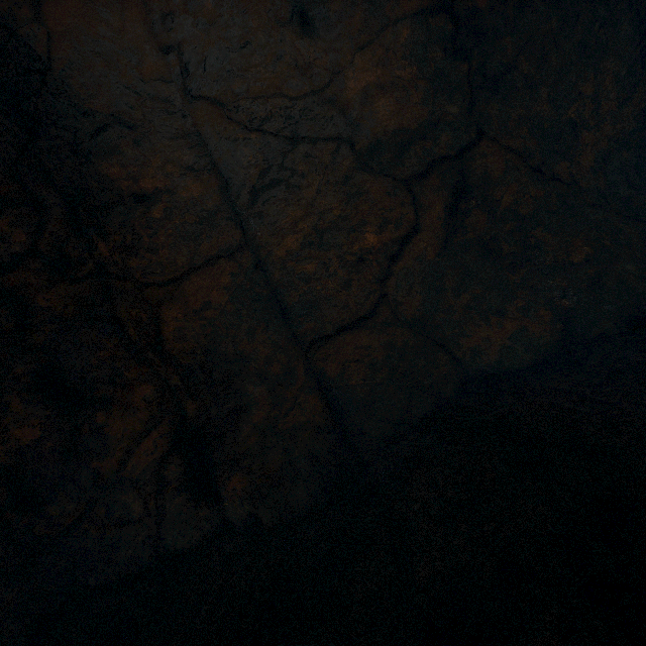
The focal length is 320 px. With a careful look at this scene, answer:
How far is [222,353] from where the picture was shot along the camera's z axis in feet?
10.8

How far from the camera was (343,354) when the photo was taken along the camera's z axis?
3256 mm

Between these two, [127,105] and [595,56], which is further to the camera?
[595,56]

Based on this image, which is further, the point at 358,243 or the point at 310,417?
the point at 358,243

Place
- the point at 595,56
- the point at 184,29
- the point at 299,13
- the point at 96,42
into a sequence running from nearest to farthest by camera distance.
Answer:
the point at 96,42 < the point at 184,29 < the point at 299,13 < the point at 595,56

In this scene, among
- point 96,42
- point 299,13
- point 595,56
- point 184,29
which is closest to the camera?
point 96,42

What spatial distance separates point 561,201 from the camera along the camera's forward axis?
155 inches

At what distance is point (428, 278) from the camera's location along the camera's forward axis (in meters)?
3.71

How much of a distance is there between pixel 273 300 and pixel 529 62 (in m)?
4.21

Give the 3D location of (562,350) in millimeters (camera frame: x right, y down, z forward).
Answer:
(2553, 296, 3439)

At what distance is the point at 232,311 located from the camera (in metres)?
3.36

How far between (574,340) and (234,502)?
150 inches

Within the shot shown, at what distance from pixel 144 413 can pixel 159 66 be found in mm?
3349

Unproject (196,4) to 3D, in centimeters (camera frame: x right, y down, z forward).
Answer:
(-111, -279, 283)

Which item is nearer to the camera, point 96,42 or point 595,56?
point 96,42

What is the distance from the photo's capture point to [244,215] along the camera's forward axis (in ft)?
11.6

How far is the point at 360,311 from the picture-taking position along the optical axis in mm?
3473

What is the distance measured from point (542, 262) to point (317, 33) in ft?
11.3

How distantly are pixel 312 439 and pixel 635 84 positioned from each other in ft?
20.6

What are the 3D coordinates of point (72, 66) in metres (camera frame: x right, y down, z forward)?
(-2.12, -2.18, 2.74)

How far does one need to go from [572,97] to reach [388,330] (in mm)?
4022

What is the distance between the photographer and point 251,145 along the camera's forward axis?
3.33 metres

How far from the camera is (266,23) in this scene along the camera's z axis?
301 cm
